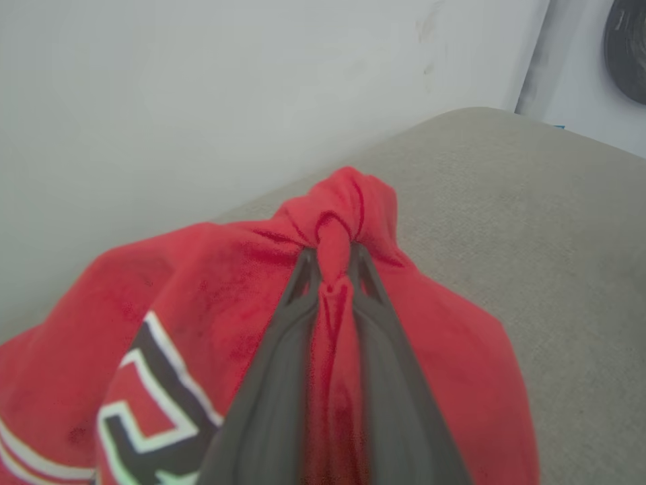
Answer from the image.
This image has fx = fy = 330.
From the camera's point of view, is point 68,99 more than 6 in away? yes
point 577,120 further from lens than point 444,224 yes
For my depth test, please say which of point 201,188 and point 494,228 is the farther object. point 201,188
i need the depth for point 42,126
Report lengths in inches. 14.2
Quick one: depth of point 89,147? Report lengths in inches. 15.8
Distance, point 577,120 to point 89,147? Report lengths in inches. 48.1
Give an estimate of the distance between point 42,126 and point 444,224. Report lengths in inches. 17.4
